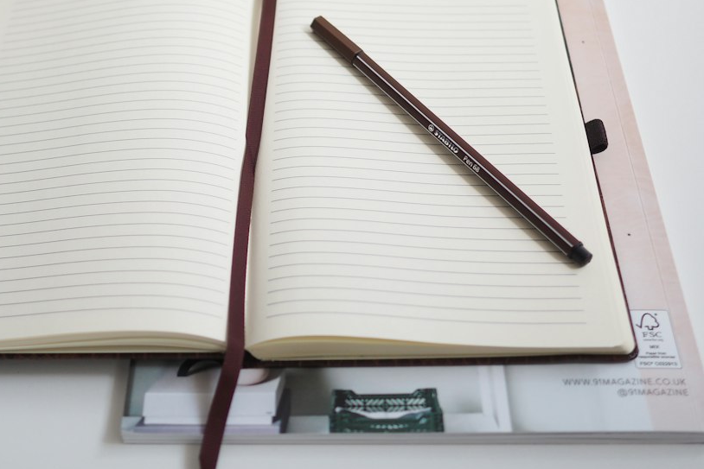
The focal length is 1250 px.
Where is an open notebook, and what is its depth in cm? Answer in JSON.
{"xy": [335, 184], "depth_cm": 51.5}
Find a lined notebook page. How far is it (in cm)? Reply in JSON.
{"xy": [92, 161], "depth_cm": 52.9}
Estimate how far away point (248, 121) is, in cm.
54.2
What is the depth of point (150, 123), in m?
0.534
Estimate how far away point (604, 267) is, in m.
0.491
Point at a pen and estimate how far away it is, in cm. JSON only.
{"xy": [453, 142], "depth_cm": 52.2}
